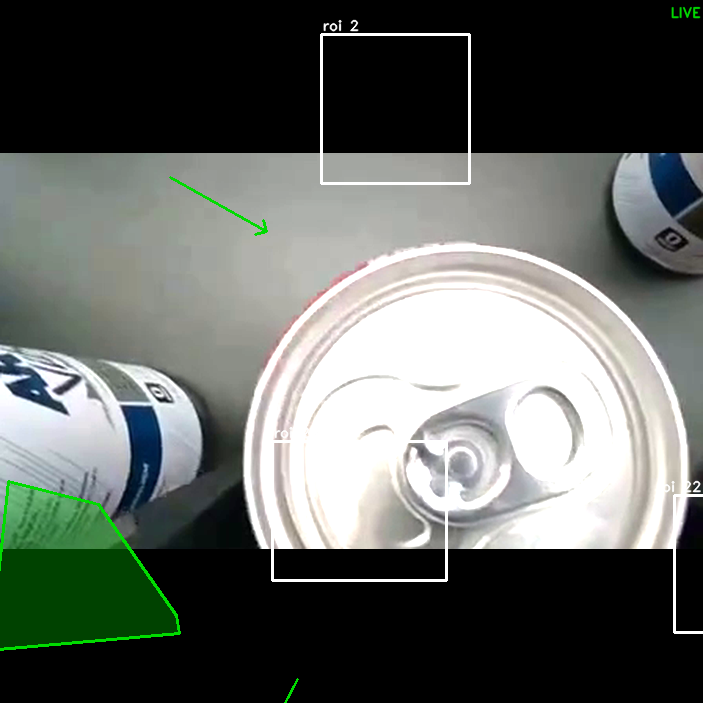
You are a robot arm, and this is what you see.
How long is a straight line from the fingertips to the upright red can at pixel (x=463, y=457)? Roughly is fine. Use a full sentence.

Distance from the claw tips to the upright red can at pixel (x=463, y=457) is estimated at 4 cm.

